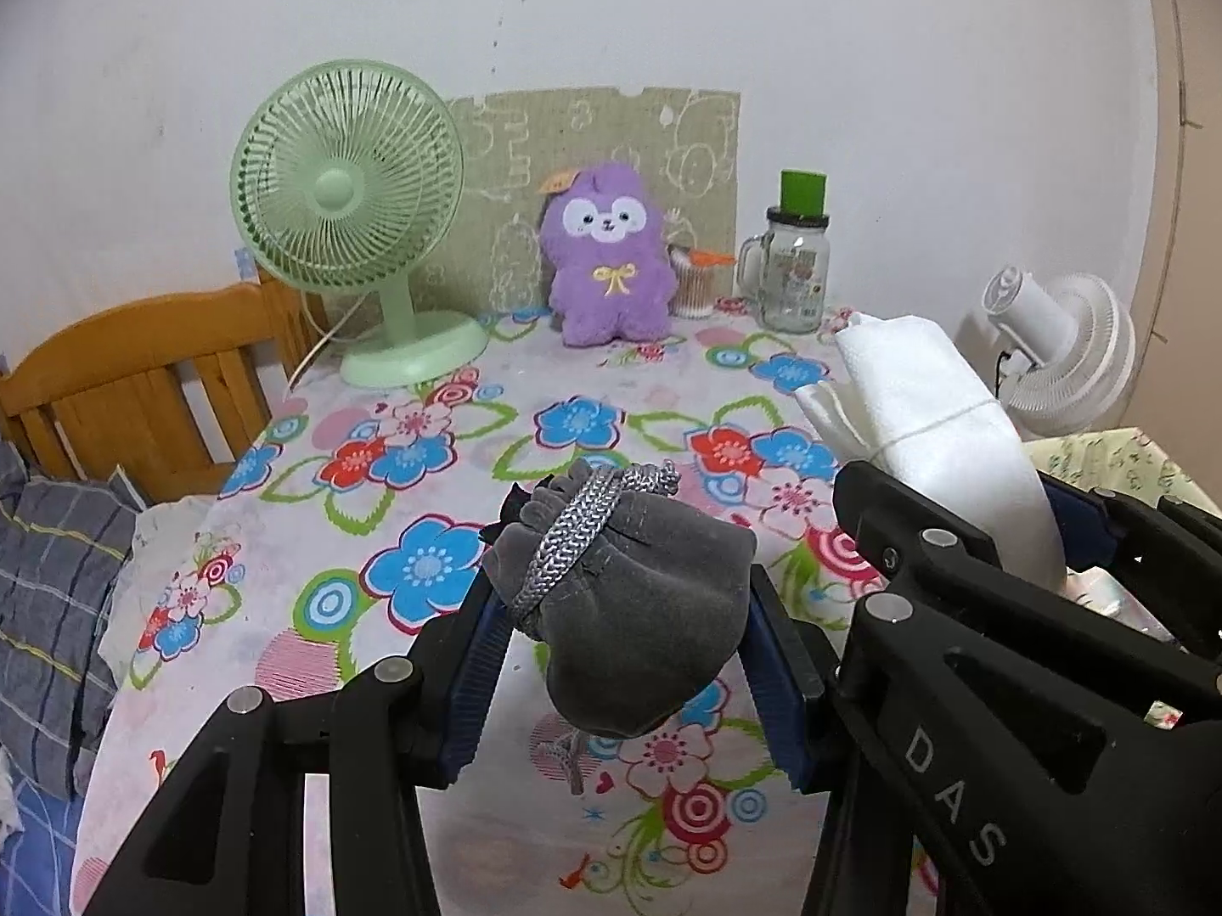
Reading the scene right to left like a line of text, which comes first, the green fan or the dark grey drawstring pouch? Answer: The dark grey drawstring pouch
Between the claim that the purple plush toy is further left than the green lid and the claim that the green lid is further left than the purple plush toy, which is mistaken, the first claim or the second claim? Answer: The second claim
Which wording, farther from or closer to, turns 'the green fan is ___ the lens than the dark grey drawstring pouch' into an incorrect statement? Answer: Closer to
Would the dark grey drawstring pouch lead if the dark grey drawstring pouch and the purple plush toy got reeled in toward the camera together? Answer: Yes
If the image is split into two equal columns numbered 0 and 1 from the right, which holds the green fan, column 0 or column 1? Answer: Column 1
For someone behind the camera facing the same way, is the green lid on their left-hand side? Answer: No
